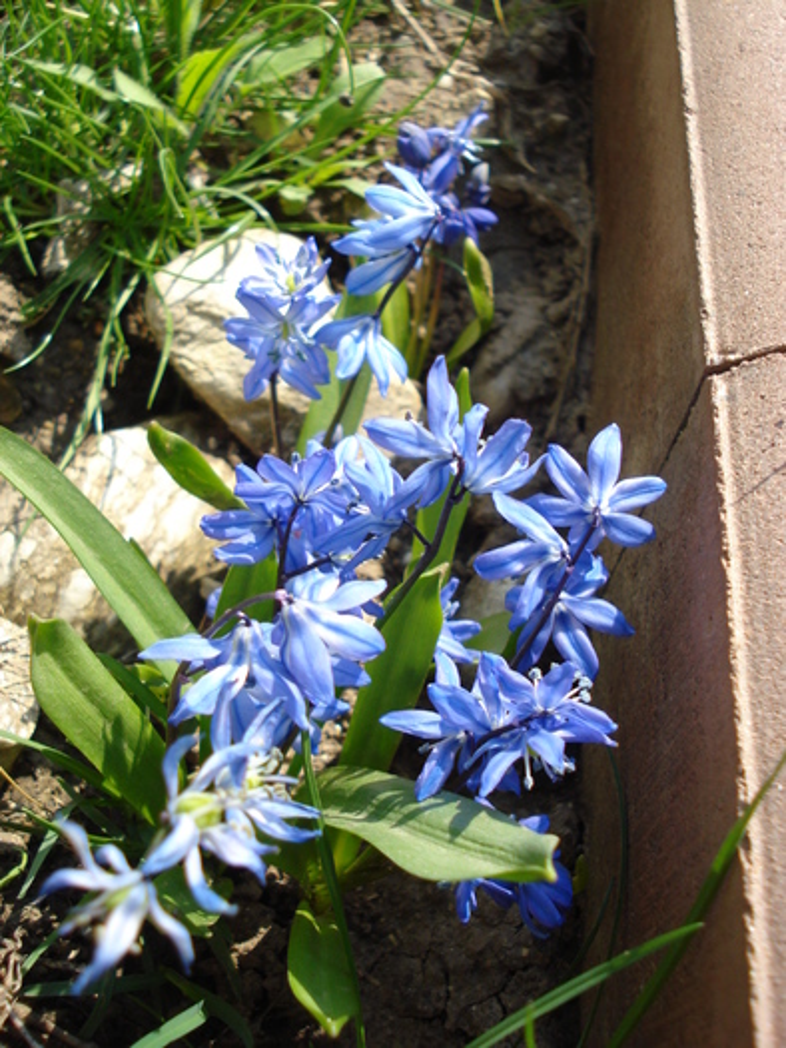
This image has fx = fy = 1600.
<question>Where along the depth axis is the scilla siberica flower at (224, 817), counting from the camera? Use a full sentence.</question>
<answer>From where the picture was taken, the scilla siberica flower at (224, 817) is about 0.347 metres away.</answer>
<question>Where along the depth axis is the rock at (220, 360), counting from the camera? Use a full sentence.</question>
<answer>From where the picture was taken, the rock at (220, 360) is about 0.575 metres away.</answer>
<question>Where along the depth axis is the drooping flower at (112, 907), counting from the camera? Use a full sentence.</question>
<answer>From where the picture was taken, the drooping flower at (112, 907) is about 0.310 metres away.</answer>
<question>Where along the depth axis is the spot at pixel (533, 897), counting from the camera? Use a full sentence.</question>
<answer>From where the picture was taken, the spot at pixel (533, 897) is about 0.422 metres away.</answer>
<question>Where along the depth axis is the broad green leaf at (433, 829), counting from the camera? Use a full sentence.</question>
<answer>From where the picture was taken, the broad green leaf at (433, 829) is about 0.395 metres away.</answer>
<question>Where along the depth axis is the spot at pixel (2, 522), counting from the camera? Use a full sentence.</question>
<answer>From where the picture was taken, the spot at pixel (2, 522) is about 0.532 metres away.</answer>
